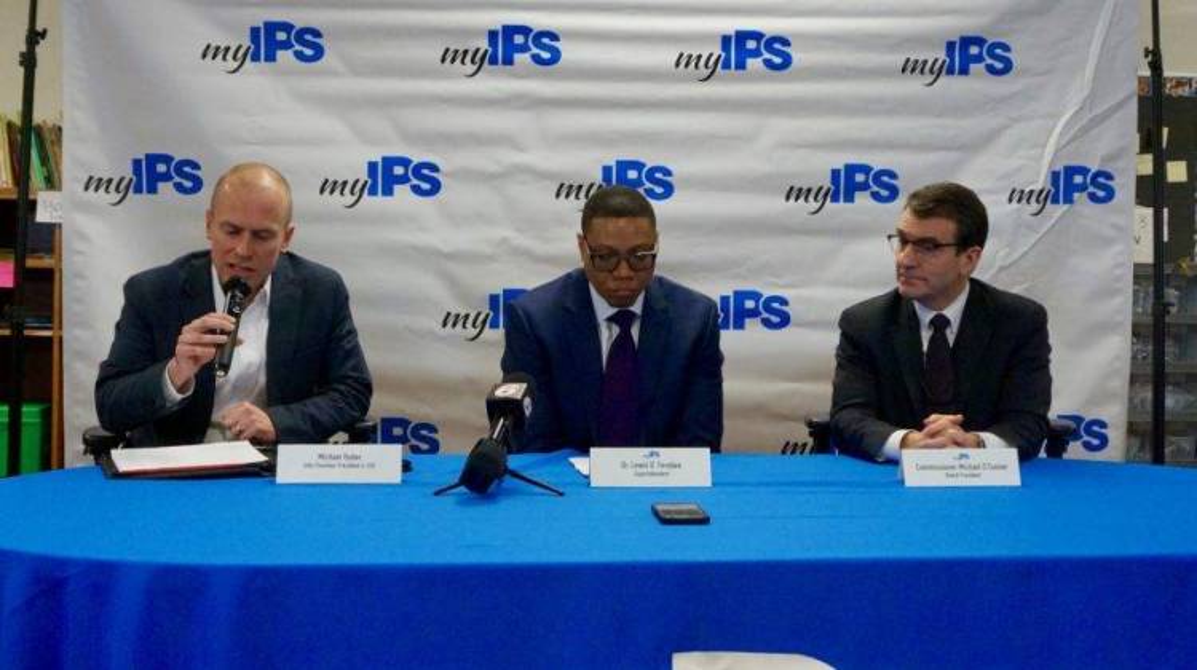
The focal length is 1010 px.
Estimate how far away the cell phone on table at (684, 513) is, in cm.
169.4
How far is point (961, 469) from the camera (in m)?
2.076
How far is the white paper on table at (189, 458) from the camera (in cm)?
213.9
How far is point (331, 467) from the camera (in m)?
2.020
